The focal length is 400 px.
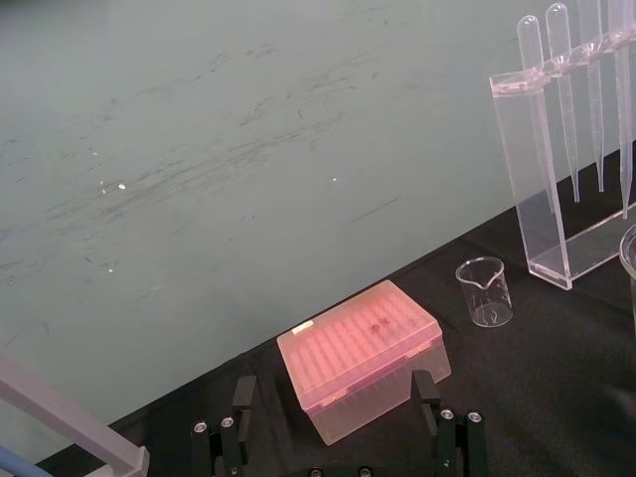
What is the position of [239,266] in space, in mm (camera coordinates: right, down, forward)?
(-137, 47, 664)

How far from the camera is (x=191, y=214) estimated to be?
61.2cm

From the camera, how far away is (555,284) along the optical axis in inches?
13.25

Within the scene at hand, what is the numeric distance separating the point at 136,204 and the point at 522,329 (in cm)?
52.8

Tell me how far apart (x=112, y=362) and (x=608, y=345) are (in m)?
0.678

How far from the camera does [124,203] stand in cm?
57.9

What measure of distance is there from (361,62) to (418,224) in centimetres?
30.4

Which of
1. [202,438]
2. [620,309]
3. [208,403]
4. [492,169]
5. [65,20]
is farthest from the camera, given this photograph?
[492,169]

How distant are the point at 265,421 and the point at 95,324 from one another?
0.414 meters

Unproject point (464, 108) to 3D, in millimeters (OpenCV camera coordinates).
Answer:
(257, -233, 704)

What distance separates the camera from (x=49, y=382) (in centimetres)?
63.1

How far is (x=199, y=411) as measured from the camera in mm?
410

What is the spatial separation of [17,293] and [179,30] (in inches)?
17.65

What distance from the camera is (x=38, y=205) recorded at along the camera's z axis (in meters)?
0.547

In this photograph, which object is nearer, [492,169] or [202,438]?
[202,438]

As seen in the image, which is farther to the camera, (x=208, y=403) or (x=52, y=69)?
(x=52, y=69)

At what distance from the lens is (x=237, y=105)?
0.586 meters

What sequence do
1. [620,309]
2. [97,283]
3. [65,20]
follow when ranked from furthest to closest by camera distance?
[97,283]
[65,20]
[620,309]

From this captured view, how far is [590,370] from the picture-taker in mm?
258

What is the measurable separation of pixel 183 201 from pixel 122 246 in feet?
0.377

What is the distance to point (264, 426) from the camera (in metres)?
0.346

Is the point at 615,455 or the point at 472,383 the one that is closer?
the point at 615,455

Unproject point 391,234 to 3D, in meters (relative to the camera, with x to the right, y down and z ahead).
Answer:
(0.129, -0.009, 0.731)
